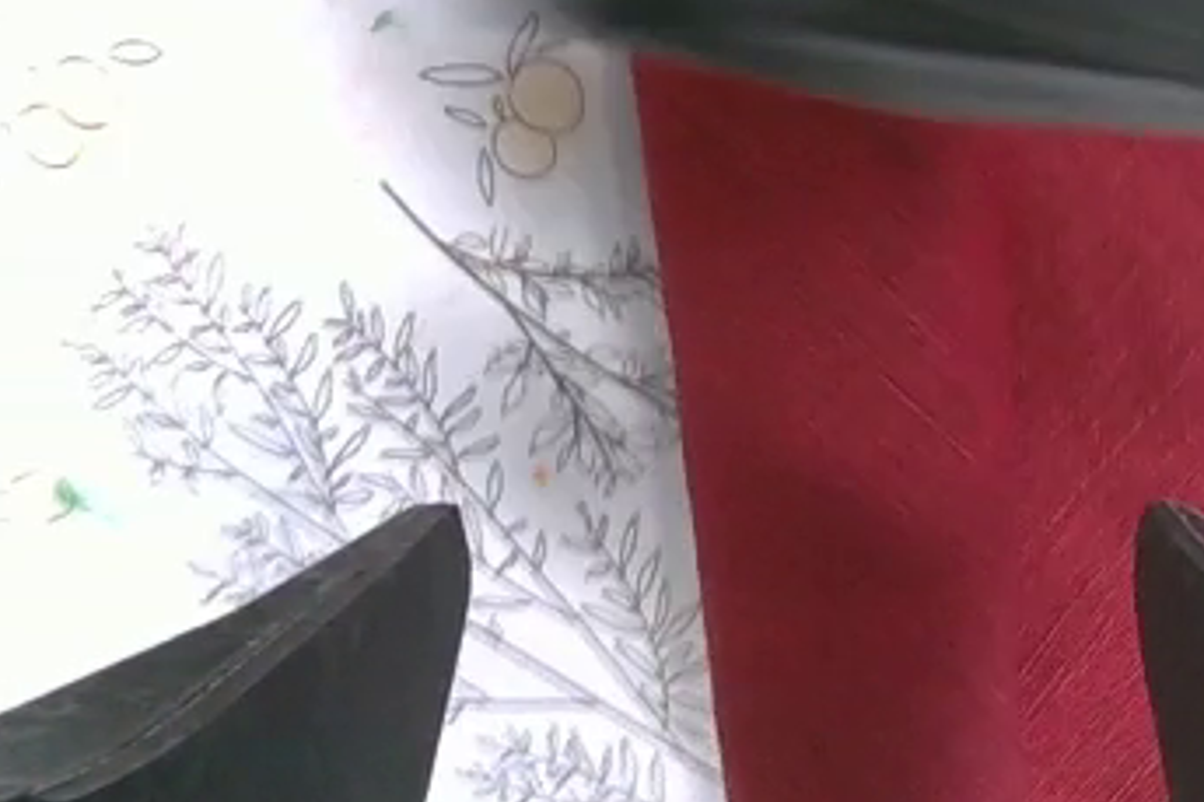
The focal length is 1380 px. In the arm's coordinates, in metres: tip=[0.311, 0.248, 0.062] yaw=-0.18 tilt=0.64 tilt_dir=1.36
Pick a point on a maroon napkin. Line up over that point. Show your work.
Maroon napkin: pixel (967, 344)
Going straight down, the gripper lands at: (795, 483)
Gap right in the picture ≈ 0.021 m
Gap up in the picture ≈ 0.016 m
Picture right, in the arm's axes = (cos(yaw), sin(yaw)) = (cos(-0.18), sin(-0.18)) = (0.984, -0.179)
Picture up, in the arm's axes = (-sin(yaw), cos(yaw)) = (0.179, 0.984)
Move = gap right × picture right + gap up × picture up = 0.021 × (0.984, -0.179) + 0.016 × (0.179, 0.984) = (0.024, 0.012) m
Goal = tip + move = (0.311, 0.248) + (0.024, 0.012) = (0.335, 0.260) m
Distance to move = √(0.024² + 0.012²) = 0.027 m
Lined up to begin with (within 0.02 m)? 0.027 ≥ 0.02, so no
